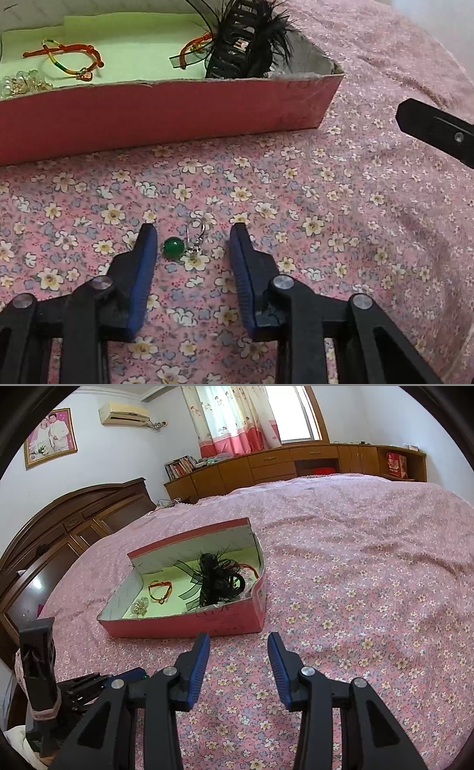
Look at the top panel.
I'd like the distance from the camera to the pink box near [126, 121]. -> 4.8 in
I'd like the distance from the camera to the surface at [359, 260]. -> 5.6 in
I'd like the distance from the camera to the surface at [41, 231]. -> 4.1 in
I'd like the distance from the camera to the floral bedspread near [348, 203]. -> 6.6 in
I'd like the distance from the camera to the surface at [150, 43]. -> 8.4 in
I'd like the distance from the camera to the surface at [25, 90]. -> 5.4 in
